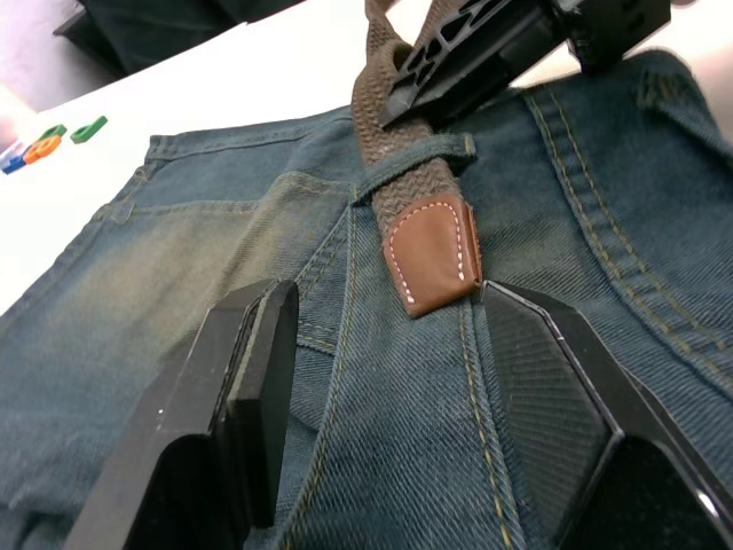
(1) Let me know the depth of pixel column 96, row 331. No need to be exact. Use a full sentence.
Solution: Pixel column 96, row 331 is at a depth of 222 mm.
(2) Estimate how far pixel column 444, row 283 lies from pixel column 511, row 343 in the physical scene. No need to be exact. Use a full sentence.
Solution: Pixel column 511, row 343 and pixel column 444, row 283 sit about 50 mm from each other.
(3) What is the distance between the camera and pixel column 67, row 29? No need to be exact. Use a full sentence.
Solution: The z-distance from the camera to pixel column 67, row 29 is 767 mm.
